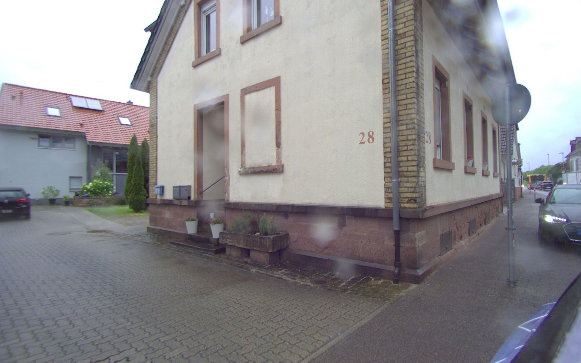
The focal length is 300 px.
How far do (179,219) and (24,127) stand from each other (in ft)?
69.8

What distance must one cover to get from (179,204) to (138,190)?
9354 millimetres

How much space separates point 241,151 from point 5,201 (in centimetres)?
1326

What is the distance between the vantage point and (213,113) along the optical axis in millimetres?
9288

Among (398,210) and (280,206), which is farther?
(280,206)

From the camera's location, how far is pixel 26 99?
83.0ft

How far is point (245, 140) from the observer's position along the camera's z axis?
735cm

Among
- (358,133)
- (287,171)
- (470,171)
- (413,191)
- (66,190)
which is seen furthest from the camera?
(66,190)

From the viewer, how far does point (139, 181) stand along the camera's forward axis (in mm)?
17147

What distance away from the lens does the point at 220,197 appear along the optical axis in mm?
9291

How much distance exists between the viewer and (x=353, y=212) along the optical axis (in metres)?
5.30

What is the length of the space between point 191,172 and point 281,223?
379 centimetres

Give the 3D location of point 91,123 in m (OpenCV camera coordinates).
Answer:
(-17.05, -4.61, 26.22)

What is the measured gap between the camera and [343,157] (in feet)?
18.3

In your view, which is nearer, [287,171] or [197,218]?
[287,171]

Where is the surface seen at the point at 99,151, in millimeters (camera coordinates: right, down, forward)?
(-15707, -2123, 25161)

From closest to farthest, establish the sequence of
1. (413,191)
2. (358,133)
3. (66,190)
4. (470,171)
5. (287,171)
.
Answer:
(413,191)
(358,133)
(287,171)
(470,171)
(66,190)

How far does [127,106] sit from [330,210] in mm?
32475

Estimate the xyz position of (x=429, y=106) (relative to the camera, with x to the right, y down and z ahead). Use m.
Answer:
(2.57, -1.24, 5.39)

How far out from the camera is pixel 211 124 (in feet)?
30.3

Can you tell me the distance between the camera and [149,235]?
982 cm

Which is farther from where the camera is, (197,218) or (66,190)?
(66,190)

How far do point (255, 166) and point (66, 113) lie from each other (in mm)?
26776
